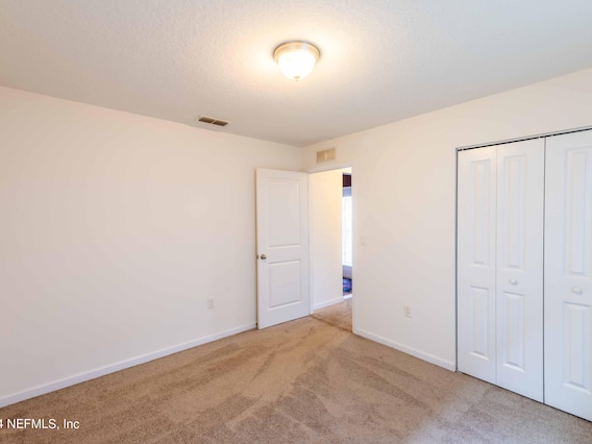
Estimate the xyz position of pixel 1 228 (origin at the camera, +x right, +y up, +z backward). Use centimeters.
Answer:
(-226, -5, -225)

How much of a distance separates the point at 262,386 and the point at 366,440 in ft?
3.12

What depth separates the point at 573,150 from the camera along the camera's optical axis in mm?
2041

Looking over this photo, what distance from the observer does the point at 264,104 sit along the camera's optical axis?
8.51 ft

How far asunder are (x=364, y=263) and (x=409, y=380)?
1.30m

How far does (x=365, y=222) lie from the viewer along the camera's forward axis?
3.41 metres

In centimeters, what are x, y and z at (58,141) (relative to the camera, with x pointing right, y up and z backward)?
(-199, 68, -247)

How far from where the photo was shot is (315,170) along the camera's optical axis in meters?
4.05

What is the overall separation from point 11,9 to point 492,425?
144 inches

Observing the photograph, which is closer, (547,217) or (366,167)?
(547,217)

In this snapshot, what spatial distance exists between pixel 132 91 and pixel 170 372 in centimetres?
246

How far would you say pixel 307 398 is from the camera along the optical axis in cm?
227

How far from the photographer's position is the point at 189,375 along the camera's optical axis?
2.64 meters

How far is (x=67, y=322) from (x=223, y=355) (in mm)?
1405

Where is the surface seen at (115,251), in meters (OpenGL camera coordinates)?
(-1.70, -0.28, -2.76)

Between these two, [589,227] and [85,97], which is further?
[85,97]

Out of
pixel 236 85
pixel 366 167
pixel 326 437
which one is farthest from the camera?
pixel 366 167

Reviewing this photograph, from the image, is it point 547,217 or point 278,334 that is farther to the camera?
point 278,334

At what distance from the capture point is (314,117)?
2922mm

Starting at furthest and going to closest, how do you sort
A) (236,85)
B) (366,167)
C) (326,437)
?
1. (366,167)
2. (236,85)
3. (326,437)

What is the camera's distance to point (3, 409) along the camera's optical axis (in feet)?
7.24

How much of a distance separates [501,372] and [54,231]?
12.8 ft

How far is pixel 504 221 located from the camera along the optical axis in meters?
2.37
